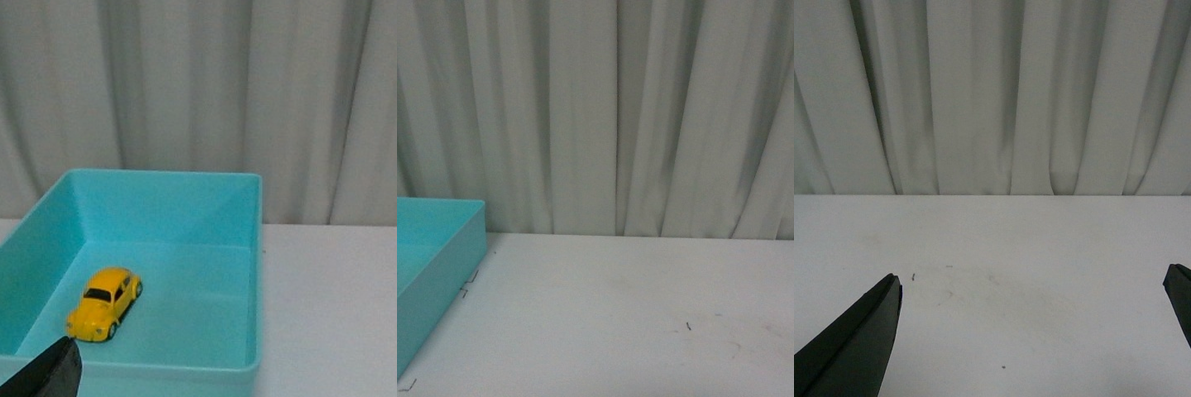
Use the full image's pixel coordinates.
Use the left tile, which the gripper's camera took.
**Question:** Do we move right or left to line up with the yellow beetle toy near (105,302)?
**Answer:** left

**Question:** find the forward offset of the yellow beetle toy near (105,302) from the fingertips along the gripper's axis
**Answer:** 27.4 centimeters

